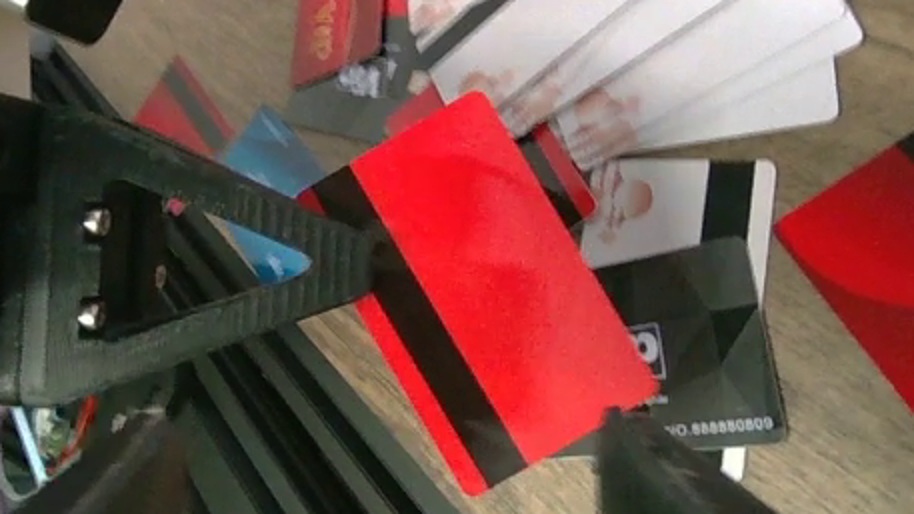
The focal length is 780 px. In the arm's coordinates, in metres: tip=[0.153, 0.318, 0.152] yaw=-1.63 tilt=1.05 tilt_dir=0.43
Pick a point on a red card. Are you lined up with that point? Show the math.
Red card: at (909, 245)
Where the gripper would land, going straight down: (748, 505)
Error right in the image ≈ 0.048 m
Error up in the image ≈ 0.056 m
Image right, in the arm's axes = (cos(yaw), sin(yaw)) = (cos(-1.63), sin(-1.63)) = (-0.059, -0.998)
Image up, in the arm's axes = (-sin(yaw), cos(yaw)) = (0.998, -0.059)
Move = error right · image right + error up · image up = 0.048 · (-0.059, -0.998) + 0.056 · (0.998, -0.059) = (0.053, -0.051) m
New position = tip + move = (0.153, 0.318) + (0.053, -0.051) = (0.206, 0.267) m
Distance to move = √(0.053² + (-0.051)²) = 0.074 m
Lined up (within 0.02 m)? 0.074 ≥ 0.02, so no
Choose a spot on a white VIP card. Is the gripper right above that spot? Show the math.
White VIP card: at (505, 41)
Where the gripper would land, going straight down: (748, 505)
Error right in the image ≈ -0.052 m
Error up in the image ≈ 0.153 m
Image right, in the arm's axes = (cos(yaw), sin(yaw)) = (cos(-1.63), sin(-1.63)) = (-0.059, -0.998)
Image up, in the arm's axes = (-sin(yaw), cos(yaw)) = (0.998, -0.059)
Move = error right · image right + error up · image up = -0.052 · (-0.059, -0.998) + 0.153 · (0.998, -0.059) = (0.156, 0.043) m
New position = tip + move = (0.153, 0.318) + (0.156, 0.043) = (0.309, 0.361) m
Distance to move = √(0.156² + 0.043²) = 0.162 m
Lined up (within 0.02 m)? 0.162 ≥ 0.02, so no
